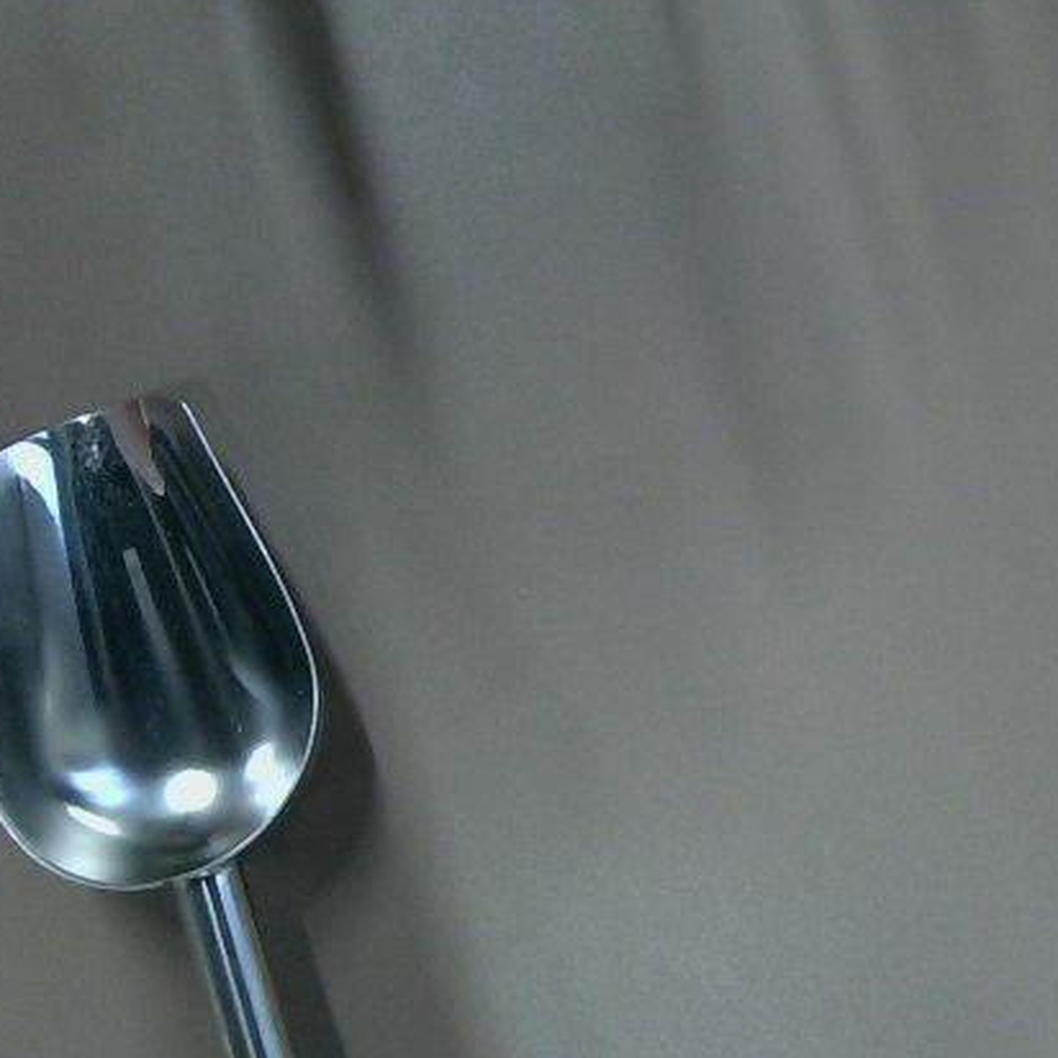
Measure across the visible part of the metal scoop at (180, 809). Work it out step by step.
Real size ≈ 7.8 cm
Endpoints: (2, 820), (284, 803)
Apparent size = √((284 - 2)² + (820 - 803)²) = 283 px
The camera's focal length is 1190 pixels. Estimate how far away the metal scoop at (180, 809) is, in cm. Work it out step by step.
Distance = focal length · real size / apparent size = 1190 · 7.8 / 283 = 32.8 cm
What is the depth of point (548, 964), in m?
0.376
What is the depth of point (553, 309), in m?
0.373
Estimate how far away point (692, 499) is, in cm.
37.5
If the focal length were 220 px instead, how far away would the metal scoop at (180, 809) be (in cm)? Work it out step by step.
Distance = focal length · real size / apparent size = 220 · 7.8 / 283 = 6.1 cm
